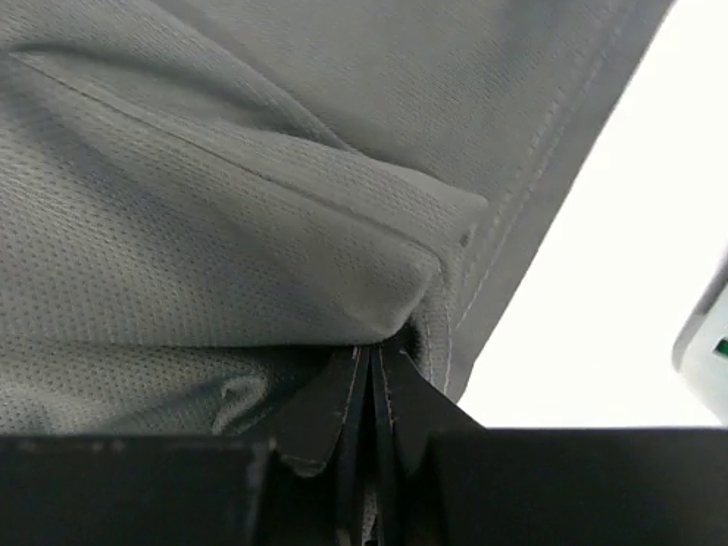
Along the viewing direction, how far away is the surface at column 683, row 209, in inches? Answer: Approximately 8.0 in.
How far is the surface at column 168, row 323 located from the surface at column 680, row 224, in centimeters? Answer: Approximately 17.9 cm.
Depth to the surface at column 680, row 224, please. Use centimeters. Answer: Approximately 20.6 cm.
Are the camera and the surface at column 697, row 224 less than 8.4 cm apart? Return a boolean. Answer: False
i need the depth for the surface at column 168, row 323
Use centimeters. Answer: Approximately 11.7 cm.
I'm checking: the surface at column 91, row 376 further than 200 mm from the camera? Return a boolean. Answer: False
